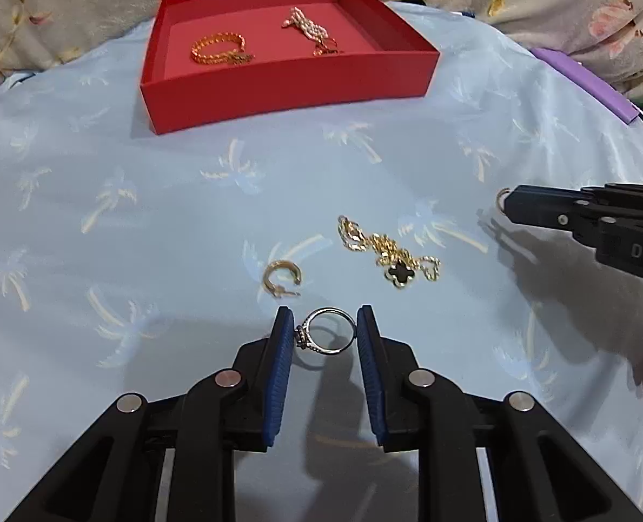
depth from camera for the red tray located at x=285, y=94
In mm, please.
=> Depth: 228 millimeters.
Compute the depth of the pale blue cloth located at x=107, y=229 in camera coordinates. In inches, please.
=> It's 6.5 inches away.
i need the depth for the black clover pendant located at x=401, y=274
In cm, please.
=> Its depth is about 16.1 centimeters.
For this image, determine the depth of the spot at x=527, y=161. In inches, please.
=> The spot at x=527, y=161 sits about 9.1 inches away.
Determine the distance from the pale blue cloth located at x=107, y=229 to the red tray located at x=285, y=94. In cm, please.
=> ~16.0 centimeters
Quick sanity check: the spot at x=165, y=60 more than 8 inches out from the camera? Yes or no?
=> yes
